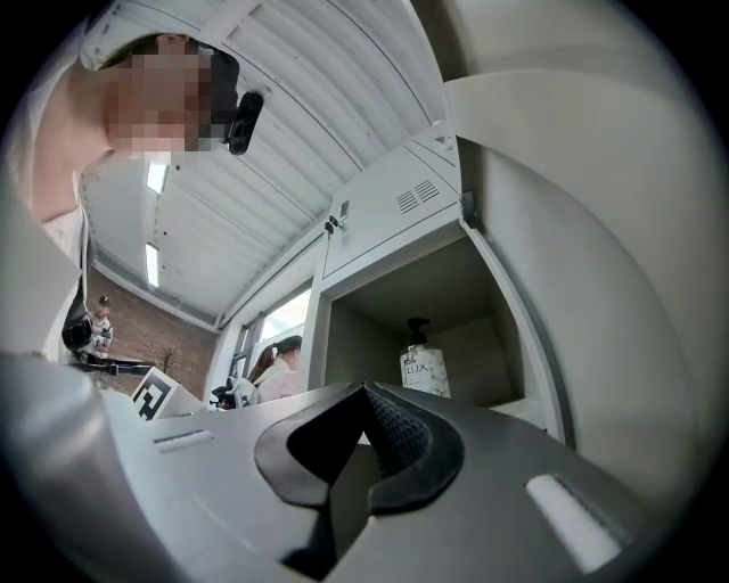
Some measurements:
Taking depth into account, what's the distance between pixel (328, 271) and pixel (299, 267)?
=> around 179 centimeters
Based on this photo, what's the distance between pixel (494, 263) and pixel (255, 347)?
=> around 302 centimeters
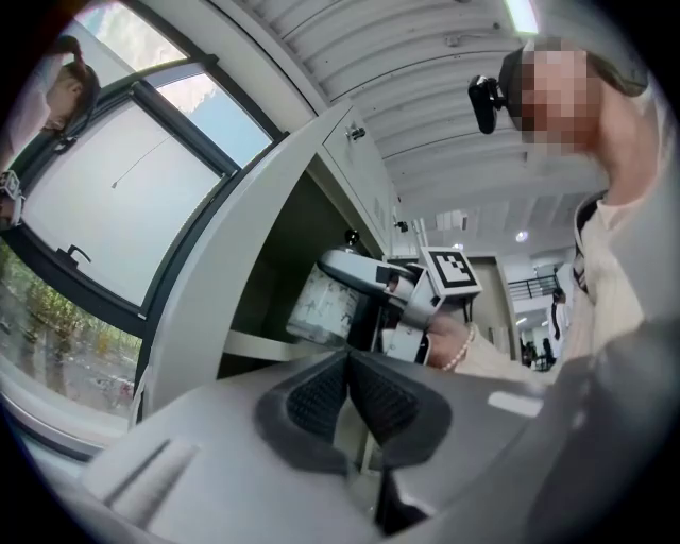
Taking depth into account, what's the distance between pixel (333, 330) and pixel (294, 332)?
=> around 4 centimeters
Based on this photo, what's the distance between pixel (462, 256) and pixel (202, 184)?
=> around 101 centimeters
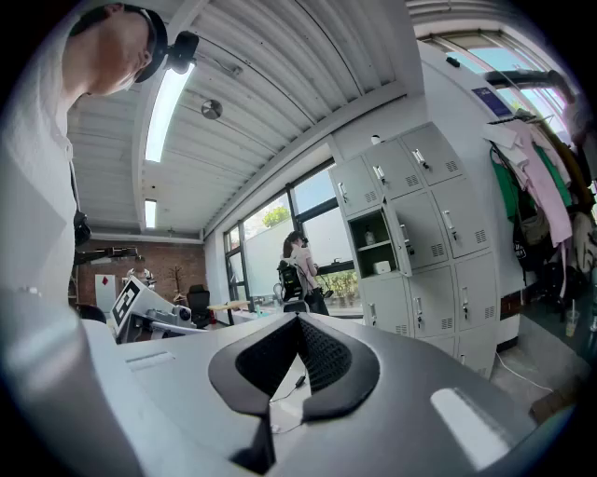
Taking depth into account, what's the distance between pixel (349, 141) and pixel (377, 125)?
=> around 38 centimeters
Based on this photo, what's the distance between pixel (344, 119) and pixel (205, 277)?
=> around 510 centimeters
